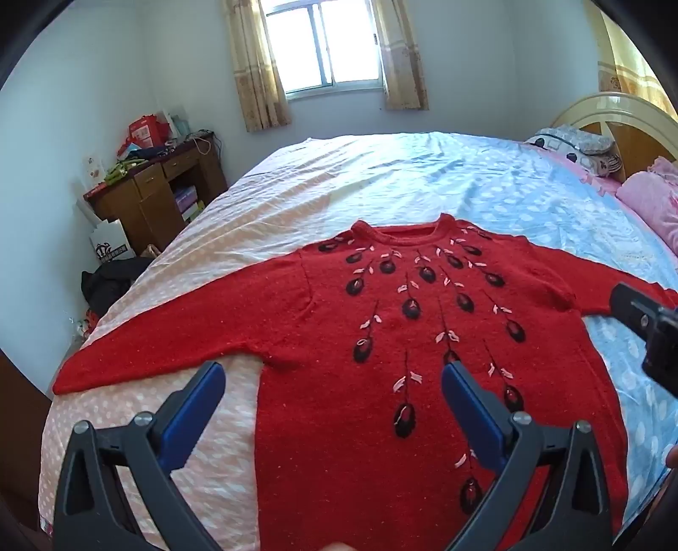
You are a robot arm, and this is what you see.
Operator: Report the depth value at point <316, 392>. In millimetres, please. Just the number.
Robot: 194
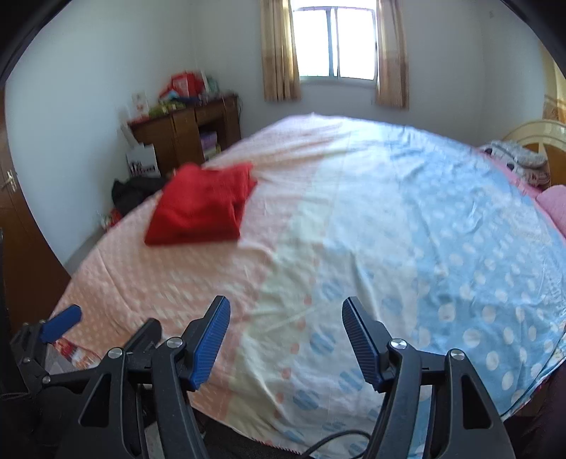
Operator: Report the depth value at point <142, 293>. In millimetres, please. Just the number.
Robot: 281
